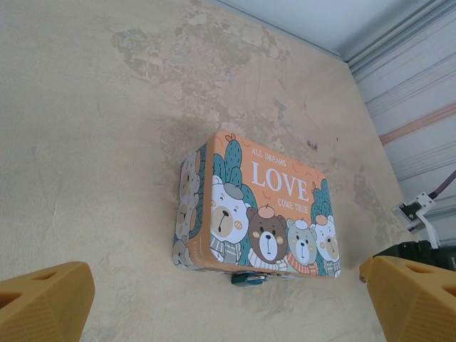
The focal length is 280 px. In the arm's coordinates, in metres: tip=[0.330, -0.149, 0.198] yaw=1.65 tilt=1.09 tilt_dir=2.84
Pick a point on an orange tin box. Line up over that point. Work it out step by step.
Orange tin box: pixel (255, 211)
Spot straight below the gripper: (95, 300)
Offset right in the image ≈ 0.110 m
Offset up in the image ≈ 0.079 m
Image right, in the arm's axes = (cos(yaw), sin(yaw)) = (cos(1.65), sin(1.65)) = (-0.079, 0.997)
Image up, in the arm's axes = (-sin(yaw), cos(yaw)) = (-0.997, -0.079)
Move = offset right * image right + offset up * image up = 0.110 * (-0.079, 0.997) + 0.079 * (-0.997, -0.079) = (-0.087, 0.103) m
Goal = tip + move = (0.330, -0.149) + (-0.087, 0.103) = (0.243, -0.046) m
Length of the move = sqrt((-0.087)^2 + 0.103^2) = 0.135 m
Lined up before moving (within 0.02 m)? 0.135 >= 0.02, so no
